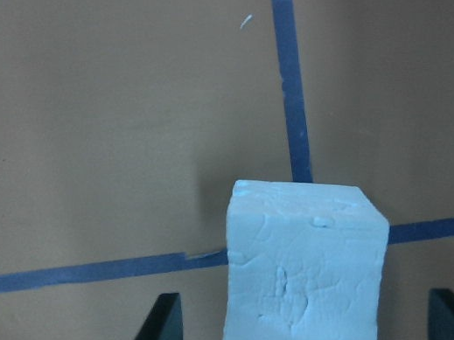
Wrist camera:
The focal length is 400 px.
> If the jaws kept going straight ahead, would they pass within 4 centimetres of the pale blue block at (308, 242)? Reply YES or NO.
YES
